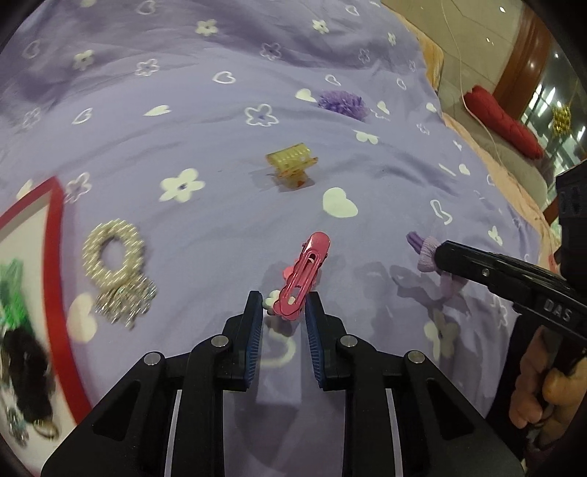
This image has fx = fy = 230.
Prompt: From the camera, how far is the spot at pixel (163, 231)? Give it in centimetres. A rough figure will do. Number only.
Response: 16

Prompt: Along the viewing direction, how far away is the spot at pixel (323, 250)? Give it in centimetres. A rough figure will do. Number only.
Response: 14

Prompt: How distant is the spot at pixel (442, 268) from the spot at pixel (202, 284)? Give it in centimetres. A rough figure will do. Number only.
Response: 16

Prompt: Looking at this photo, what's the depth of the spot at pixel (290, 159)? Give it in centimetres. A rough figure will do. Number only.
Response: 19

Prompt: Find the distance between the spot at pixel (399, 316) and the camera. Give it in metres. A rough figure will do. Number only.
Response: 0.15

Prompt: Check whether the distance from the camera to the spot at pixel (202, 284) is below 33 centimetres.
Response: yes

